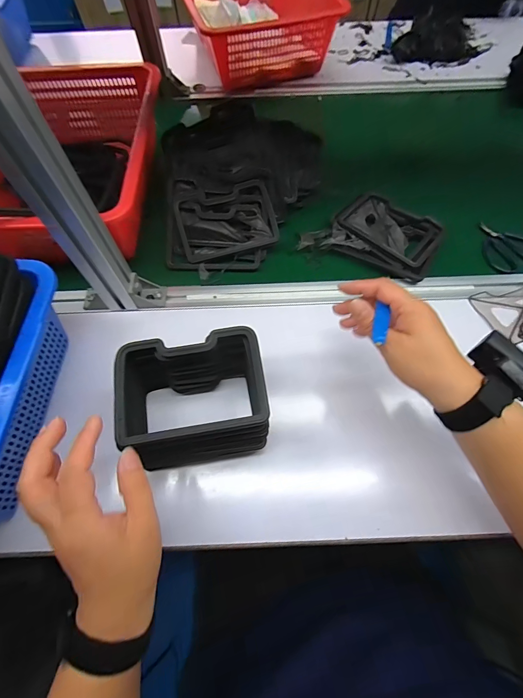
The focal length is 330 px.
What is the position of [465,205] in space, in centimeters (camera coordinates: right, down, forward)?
(60.3, -42.3, 97.3)

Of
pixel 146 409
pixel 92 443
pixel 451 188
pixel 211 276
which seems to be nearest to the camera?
pixel 92 443

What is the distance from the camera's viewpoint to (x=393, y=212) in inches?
21.14

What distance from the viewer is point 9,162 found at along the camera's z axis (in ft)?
0.93

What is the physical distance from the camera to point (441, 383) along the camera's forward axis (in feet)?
0.94

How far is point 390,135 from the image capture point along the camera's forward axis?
109.9 centimetres

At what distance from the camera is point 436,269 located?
1125 millimetres

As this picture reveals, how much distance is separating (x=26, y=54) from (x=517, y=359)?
1212 mm

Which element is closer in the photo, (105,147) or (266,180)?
(266,180)

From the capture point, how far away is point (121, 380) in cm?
32.9

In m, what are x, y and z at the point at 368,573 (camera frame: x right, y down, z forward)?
(0.112, 0.235, 0.345)

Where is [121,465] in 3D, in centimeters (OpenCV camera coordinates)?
(-11.0, 9.2, 25.9)

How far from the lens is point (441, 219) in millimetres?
1069

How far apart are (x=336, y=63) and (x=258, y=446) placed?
89.0 cm

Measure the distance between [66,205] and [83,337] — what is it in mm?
198

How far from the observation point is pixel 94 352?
473 millimetres

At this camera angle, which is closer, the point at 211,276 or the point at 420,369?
the point at 420,369

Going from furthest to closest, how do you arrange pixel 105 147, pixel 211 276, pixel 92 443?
1. pixel 105 147
2. pixel 211 276
3. pixel 92 443

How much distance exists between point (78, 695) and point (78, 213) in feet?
1.36

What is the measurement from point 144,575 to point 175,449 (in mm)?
112

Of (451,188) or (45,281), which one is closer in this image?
(45,281)

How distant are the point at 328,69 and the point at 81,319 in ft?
2.57

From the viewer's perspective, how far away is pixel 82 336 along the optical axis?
0.46m
